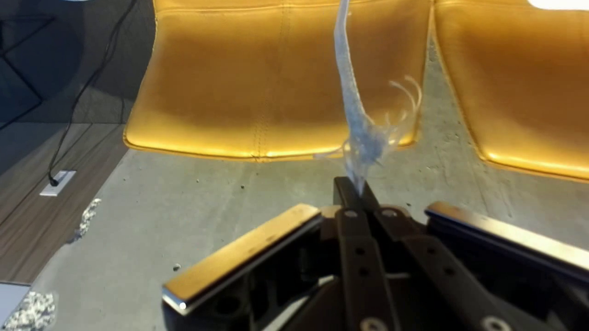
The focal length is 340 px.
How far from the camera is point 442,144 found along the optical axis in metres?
0.53

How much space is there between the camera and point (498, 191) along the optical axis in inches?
18.01

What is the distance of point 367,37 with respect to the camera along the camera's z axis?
457 mm

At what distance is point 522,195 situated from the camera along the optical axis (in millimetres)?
450

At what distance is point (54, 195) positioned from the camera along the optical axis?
1.43 meters

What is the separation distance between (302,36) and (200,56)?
150 mm

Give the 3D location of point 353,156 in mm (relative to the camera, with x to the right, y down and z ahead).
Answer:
(27, -4, 156)

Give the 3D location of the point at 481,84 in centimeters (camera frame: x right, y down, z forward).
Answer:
(22.4, -9.7, 40.4)

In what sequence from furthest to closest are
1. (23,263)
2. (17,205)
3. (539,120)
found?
(17,205)
(23,263)
(539,120)

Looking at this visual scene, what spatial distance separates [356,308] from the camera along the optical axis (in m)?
0.07

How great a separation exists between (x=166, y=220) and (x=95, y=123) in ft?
5.20

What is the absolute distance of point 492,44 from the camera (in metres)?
0.44

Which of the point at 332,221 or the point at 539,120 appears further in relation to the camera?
the point at 539,120

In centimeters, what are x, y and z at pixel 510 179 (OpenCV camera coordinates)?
(30.2, 2.0, 47.1)

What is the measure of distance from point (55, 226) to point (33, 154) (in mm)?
554

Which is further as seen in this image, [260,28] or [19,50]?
[19,50]

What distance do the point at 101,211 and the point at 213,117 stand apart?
9.49 inches

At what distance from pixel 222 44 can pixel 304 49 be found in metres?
0.12

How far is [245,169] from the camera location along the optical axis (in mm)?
536

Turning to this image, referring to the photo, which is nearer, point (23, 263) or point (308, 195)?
point (308, 195)

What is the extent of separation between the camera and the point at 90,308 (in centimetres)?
39.2

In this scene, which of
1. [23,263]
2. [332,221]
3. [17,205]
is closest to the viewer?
[332,221]

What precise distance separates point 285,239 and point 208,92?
14.56 inches
